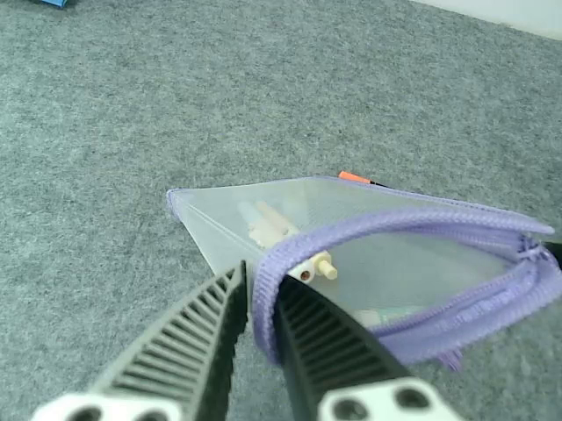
Estimate depth: pixel (66,57). Use a full sentence. Pixel (66,57) is at a depth of 34.5 cm.
Looking at this photo, what's the depth of pixel (22,203)? Use a full sentence. From the lens, pixel (22,203) is about 28.5 cm away.
Find the real distance, not the image one, between pixel (230,166) and pixel (22,203). Use a full sentence. The distance from pixel (230,166) to pixel (22,203) is 15.3 cm.
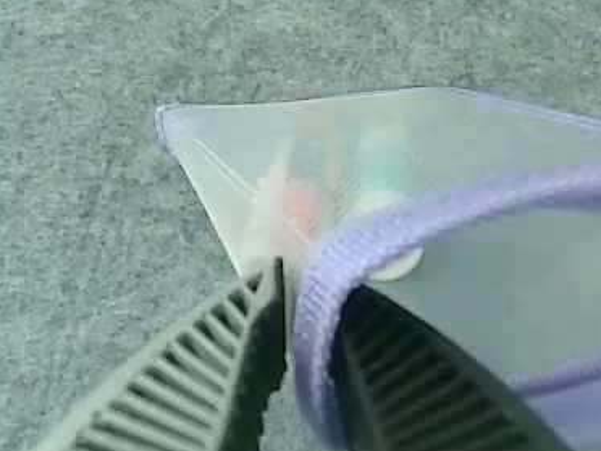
Estimate depth: pixel (84,293). Use a full sentence. Pixel (84,293) is at a depth of 28.4 cm.
Looking at this photo, what's the depth of pixel (130,134)? Use a full sentence. From the lens, pixel (130,134) is about 30.6 cm away.
Find the real distance, not the image one, between pixel (340,26) and pixel (130,134). Use a full sentence. The distance from pixel (340,26) to pixel (130,134) is 10.8 cm.
